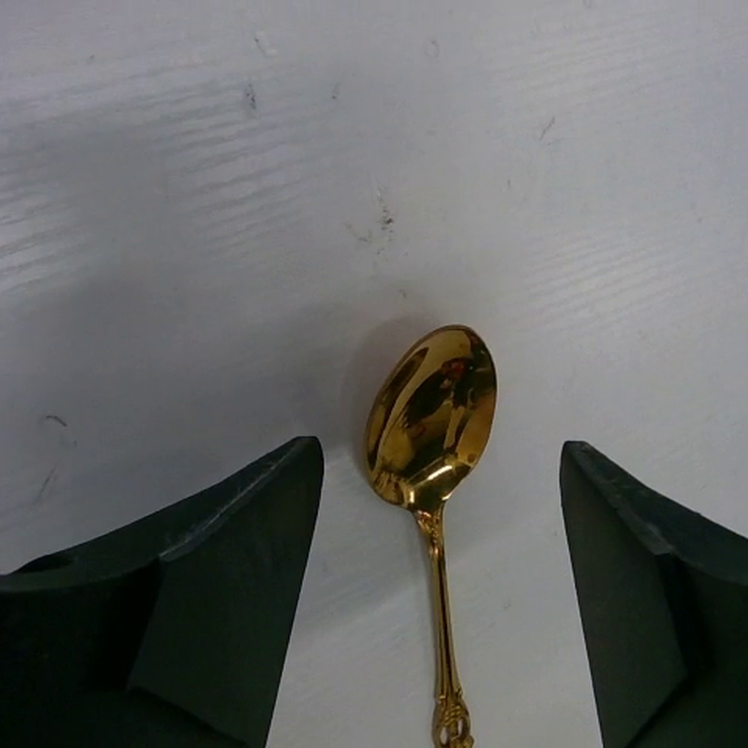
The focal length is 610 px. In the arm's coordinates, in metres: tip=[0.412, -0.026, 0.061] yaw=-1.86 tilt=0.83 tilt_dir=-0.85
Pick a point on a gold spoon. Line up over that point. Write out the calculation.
Gold spoon: at (433, 405)
Going straight down, the gripper lands at: (416, 437)
Gap right in the picture ≈ 0.005 m
Gap up in the picture ≈ 0.009 m
Picture right, in the arm's axes = (cos(yaw), sin(yaw)) = (cos(-1.86), sin(-1.86)) = (-0.285, -0.958)
Picture up, in the arm's axes = (-sin(yaw), cos(yaw)) = (0.958, -0.285)
Move = gap right * picture right + gap up * picture up = 0.005 * (-0.285, -0.958) + 0.009 * (0.958, -0.285) = (0.007, -0.007) m
Goal = tip + move = (0.412, -0.026) + (0.007, -0.007) = (0.419, -0.033) m
Distance to move = sqrt(0.007^2 + (-0.007)^2) = 0.010 m
Lined up before the move (within 0.02 m)? 0.010 < 0.02, so yes
